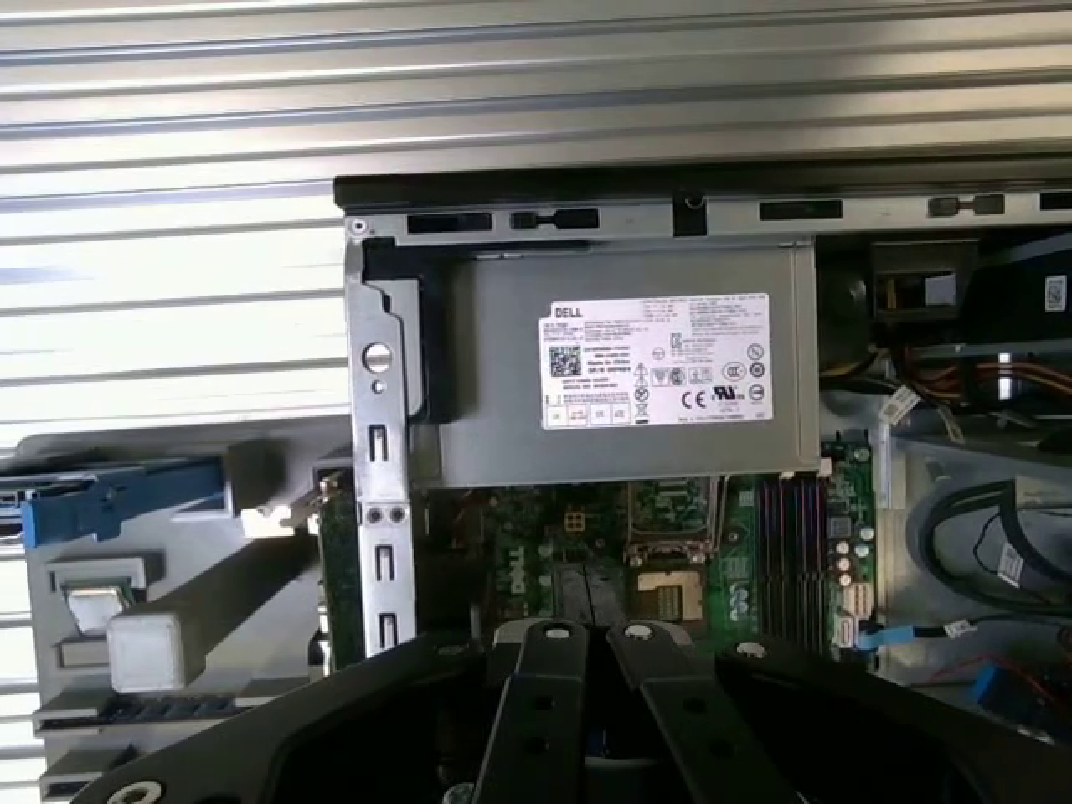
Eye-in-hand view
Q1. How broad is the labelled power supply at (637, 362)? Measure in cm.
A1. 8.1

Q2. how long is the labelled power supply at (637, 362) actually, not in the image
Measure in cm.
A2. 12.3

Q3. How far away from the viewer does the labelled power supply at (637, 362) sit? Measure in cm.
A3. 22.3

